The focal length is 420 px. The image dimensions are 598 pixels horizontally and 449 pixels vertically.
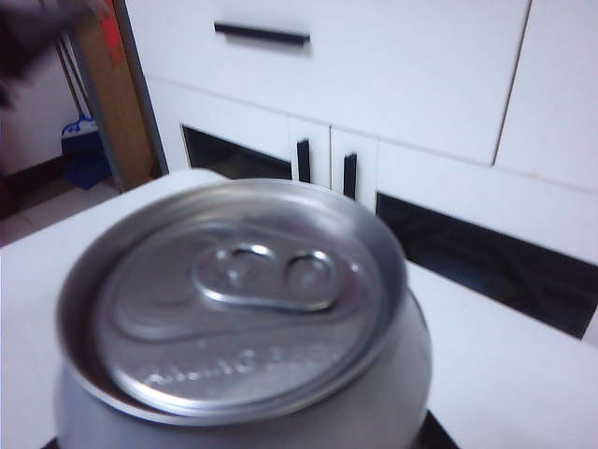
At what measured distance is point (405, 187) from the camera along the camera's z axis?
1.655 ft

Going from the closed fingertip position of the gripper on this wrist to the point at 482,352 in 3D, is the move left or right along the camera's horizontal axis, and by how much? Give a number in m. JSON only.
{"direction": "right", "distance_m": 0.168}

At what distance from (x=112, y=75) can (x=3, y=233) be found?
87.3cm

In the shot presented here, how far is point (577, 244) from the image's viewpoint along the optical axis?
40.7 cm

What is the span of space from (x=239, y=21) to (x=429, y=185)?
1.042 feet

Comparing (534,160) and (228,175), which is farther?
(228,175)

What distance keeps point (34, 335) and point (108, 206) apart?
0.781 feet

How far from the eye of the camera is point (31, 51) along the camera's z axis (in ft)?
1.029

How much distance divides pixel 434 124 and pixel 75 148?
91.39 inches

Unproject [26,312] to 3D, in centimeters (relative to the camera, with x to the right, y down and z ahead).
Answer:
(-28.9, 9.3, 44.3)

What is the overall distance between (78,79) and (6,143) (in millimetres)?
470

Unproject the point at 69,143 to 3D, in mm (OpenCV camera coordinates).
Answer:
(-1245, -421, 2265)

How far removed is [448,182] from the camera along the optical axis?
1.522 ft

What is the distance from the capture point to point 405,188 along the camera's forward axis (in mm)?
505

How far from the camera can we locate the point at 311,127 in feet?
1.819

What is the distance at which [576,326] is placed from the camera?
0.449 meters

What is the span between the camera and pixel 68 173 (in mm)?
2283

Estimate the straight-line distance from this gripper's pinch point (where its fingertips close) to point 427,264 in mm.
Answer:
473

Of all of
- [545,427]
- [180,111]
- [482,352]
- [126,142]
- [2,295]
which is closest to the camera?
[545,427]

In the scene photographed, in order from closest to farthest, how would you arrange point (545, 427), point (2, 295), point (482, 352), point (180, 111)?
point (545, 427), point (482, 352), point (2, 295), point (180, 111)

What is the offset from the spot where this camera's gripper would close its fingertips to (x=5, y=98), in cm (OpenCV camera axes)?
(-22.4, -13.4, 23.5)

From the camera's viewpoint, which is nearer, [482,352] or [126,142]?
[482,352]

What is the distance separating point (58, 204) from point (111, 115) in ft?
1.934

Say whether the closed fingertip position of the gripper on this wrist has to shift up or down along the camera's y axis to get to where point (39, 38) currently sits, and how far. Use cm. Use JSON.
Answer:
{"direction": "up", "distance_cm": 17.4}

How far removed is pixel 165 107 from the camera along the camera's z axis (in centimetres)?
75.2

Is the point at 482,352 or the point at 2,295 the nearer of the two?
the point at 482,352

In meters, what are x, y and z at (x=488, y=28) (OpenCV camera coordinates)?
(0.158, -0.168, 0.368)
